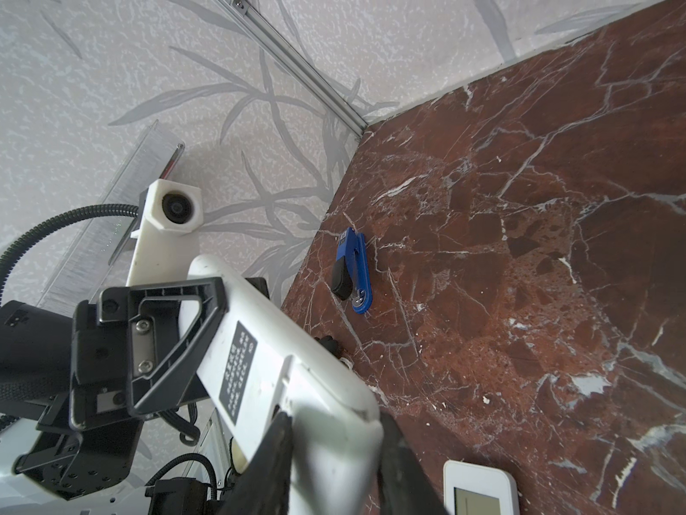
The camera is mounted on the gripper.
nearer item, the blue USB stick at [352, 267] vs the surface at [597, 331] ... The surface at [597, 331]
